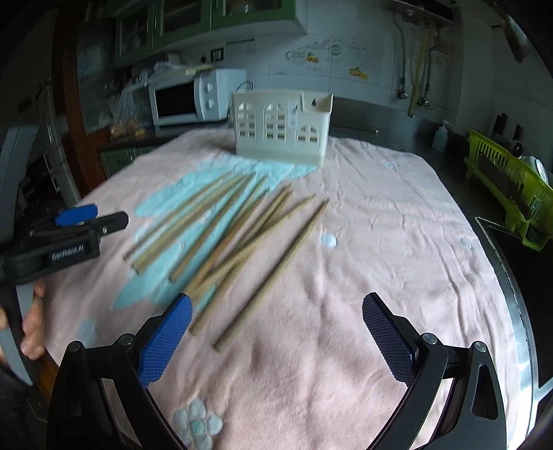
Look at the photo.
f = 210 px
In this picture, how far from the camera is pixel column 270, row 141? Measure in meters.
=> Roughly 0.388 meters from the viewpoint.
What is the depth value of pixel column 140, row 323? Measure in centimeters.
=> It's about 15.4 centimeters away.
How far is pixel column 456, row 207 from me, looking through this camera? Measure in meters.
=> Pixel column 456, row 207 sits about 0.311 meters away.
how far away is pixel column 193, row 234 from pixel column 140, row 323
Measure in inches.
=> I get 5.0 inches.
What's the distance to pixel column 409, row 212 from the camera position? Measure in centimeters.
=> Depth: 28.4 centimeters.
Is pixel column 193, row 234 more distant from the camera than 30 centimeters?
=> No
